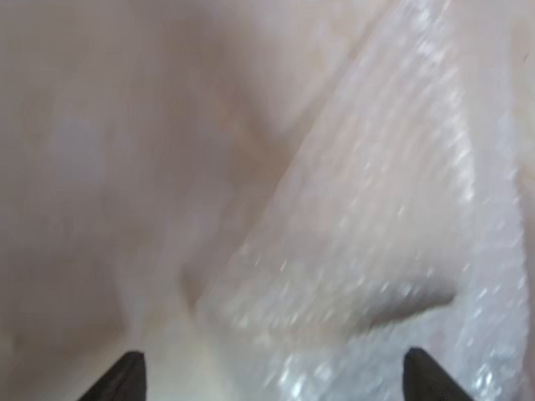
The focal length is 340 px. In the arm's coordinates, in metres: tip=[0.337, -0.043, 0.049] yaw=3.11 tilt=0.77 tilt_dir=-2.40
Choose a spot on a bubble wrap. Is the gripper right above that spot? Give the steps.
Bubble wrap: pixel (425, 214)
Going straight down, the gripper lands at: (215, 326)
Offset right in the picture ≈ 0.121 m
Offset up in the picture ≈ 0.033 m
Picture right, in the arm's axes = (cos(yaw), sin(yaw)) = (cos(3.11), sin(3.11)) = (-1.000, 0.032)
Picture up, in the arm's axes = (-sin(yaw), cos(yaw)) = (-0.032, -1.000)
Move = offset right * picture right + offset up * picture up = 0.121 * (-1.000, 0.032) + 0.033 * (-0.032, -1.000) = (-0.122, -0.029) m
Target = tip + move = (0.337, -0.043) + (-0.122, -0.029) = (0.215, -0.072) m
Length of the move = sqrt((-0.122)^2 + (-0.029)^2) = 0.125 m
Lined up (within 0.02 m)? 0.125 >= 0.02, so no
